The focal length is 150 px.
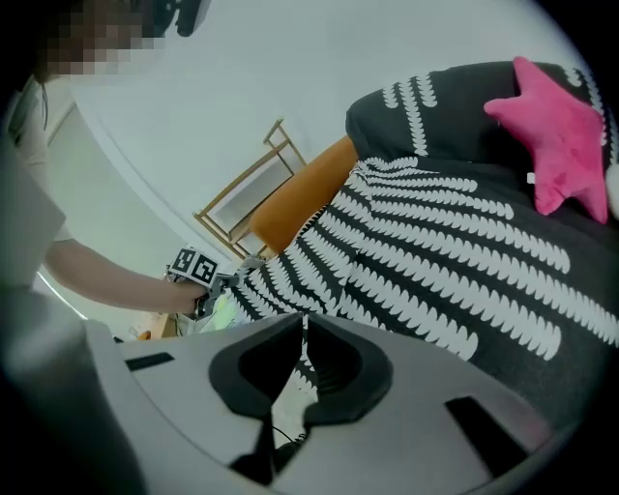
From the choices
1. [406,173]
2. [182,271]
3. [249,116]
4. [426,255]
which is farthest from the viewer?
[249,116]

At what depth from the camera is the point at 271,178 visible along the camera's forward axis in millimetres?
1057

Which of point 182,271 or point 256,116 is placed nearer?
point 182,271

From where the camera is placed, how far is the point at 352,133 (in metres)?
0.50

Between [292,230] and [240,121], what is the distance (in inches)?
41.61

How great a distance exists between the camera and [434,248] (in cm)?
20.1

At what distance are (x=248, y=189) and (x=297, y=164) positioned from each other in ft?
1.38

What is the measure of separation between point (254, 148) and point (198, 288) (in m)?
1.10

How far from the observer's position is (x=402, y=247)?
24.5 cm

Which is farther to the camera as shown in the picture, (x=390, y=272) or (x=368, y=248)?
(x=368, y=248)

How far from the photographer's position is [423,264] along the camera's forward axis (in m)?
0.20

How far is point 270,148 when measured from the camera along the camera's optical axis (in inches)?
38.91

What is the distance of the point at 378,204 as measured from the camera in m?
0.37

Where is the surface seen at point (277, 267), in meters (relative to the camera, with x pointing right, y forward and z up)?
(-0.084, 0.411, -0.054)

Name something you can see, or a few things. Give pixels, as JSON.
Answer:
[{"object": "blanket", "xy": [455, 241]}, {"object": "pink star cushion", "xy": [561, 136]}]

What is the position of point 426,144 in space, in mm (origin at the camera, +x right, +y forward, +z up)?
(389, 339, 340)

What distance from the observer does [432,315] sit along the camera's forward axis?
0.16m

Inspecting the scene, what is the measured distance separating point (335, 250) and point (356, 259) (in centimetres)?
6.3
